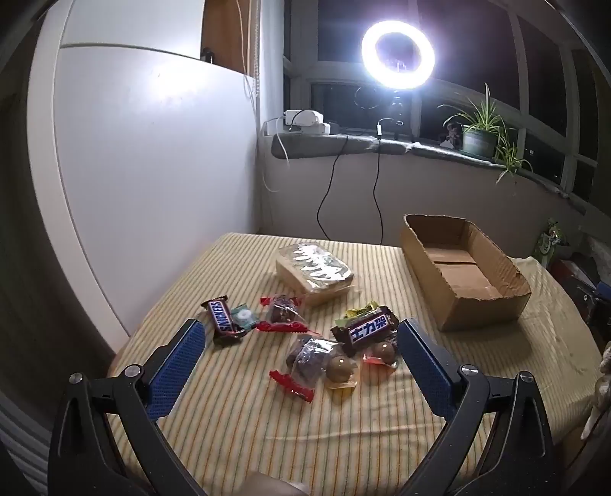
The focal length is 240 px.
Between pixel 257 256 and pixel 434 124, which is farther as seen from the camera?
pixel 434 124

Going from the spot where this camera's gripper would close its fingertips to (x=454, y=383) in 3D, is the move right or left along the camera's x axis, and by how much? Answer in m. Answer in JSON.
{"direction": "right", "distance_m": 0.050}

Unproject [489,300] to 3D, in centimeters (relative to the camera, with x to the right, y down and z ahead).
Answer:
(23.4, 5.8, 21.7)

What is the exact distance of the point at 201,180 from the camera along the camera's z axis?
0.435m

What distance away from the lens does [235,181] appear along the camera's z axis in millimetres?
590

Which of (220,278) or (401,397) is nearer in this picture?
(401,397)

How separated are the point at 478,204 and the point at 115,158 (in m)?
0.959

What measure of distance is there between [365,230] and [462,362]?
59.0cm

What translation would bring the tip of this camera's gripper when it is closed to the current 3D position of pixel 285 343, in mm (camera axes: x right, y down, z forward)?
(-18, 70, 130)

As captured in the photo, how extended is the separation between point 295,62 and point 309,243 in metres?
1.305

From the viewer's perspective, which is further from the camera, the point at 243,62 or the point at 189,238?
the point at 243,62

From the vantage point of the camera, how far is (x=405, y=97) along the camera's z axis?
1.090 metres

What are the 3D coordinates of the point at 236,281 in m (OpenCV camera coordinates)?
(-0.102, 0.043, 0.362)

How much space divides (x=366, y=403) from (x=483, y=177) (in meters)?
0.793

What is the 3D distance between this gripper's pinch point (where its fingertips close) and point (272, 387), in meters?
0.131

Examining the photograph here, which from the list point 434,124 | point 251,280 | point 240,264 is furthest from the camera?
point 434,124

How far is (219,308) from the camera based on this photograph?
11.11 inches

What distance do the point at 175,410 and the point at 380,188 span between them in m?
0.731

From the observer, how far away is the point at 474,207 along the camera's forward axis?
2.112ft

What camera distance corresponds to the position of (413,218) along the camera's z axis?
0.441 meters

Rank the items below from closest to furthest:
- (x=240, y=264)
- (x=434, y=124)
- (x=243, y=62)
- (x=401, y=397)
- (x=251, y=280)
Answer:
1. (x=401, y=397)
2. (x=251, y=280)
3. (x=240, y=264)
4. (x=243, y=62)
5. (x=434, y=124)

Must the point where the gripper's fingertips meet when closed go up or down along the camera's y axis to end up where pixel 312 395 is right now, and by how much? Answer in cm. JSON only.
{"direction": "down", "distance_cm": 9.5}

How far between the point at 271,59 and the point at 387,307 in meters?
0.876

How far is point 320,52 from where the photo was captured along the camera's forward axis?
1.019 m

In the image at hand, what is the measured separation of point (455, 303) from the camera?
0.234 meters

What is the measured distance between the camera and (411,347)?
86 millimetres

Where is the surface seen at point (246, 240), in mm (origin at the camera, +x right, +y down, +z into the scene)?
(-111, -27, 471)
